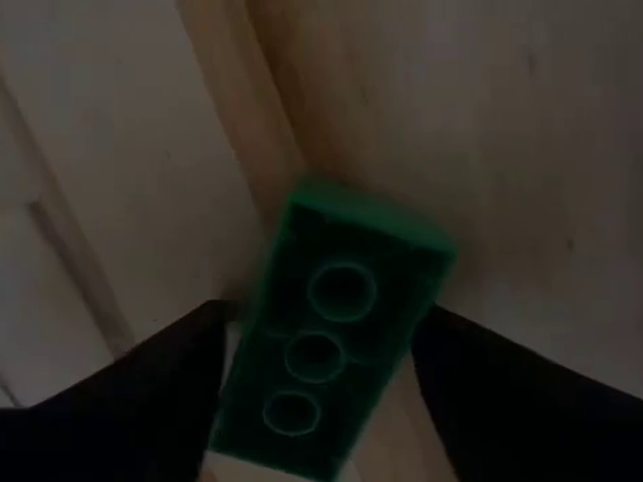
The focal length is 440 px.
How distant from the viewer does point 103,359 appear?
4.52 inches

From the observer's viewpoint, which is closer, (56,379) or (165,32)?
(165,32)

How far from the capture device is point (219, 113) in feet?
0.296

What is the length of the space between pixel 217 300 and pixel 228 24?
0.060 metres

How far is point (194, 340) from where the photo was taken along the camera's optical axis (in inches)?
3.06

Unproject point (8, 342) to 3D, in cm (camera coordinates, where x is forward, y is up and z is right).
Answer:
(11.3, -2.8, -8.7)

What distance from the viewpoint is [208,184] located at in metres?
0.096

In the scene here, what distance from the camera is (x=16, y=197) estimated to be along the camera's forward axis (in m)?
0.098

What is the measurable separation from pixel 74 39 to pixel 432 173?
7.9 cm

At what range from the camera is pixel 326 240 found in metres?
0.083

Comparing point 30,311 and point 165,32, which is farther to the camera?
point 30,311

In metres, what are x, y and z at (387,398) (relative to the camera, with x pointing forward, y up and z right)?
(0.118, -0.042, 0.018)

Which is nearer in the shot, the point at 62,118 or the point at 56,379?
the point at 62,118

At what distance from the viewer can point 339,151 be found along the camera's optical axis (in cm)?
9.3

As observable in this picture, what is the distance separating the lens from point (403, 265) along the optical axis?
0.280 feet

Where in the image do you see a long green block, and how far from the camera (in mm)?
(326, 335), 90 mm

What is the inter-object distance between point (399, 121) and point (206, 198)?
4.5cm

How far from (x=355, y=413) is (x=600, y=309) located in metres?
0.063
